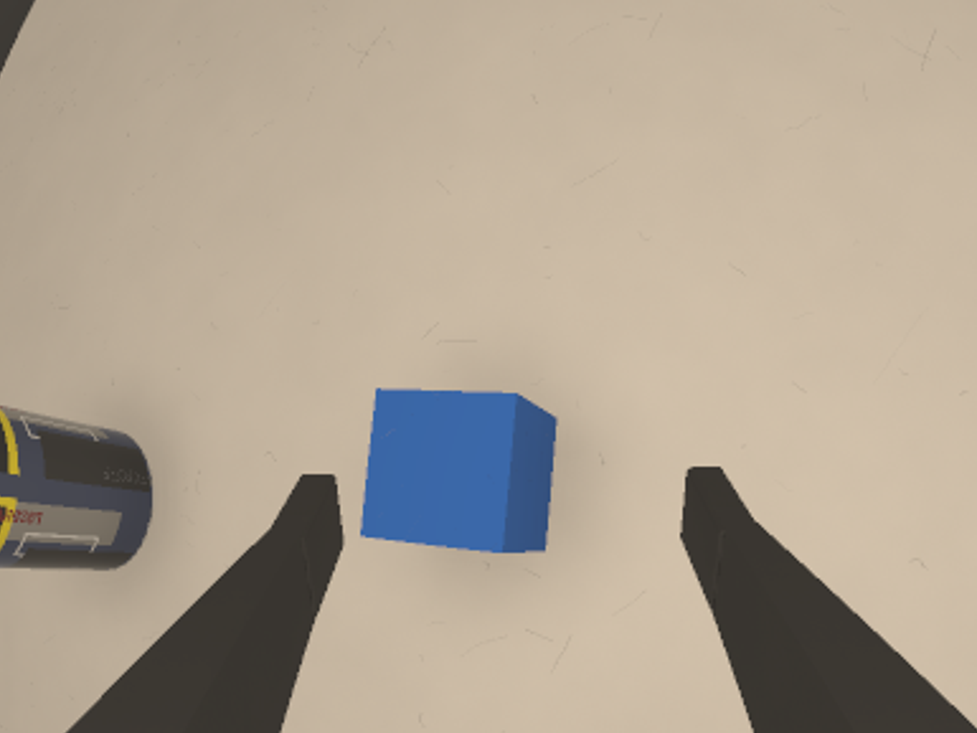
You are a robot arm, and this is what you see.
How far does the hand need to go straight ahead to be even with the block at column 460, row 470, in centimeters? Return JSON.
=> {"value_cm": 4.4}
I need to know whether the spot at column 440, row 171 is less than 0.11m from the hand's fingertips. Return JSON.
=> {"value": false}
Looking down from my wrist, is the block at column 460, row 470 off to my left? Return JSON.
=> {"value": true}
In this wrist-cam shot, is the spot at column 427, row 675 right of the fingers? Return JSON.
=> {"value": false}
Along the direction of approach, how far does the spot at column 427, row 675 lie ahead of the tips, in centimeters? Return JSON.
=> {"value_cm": 5.5}
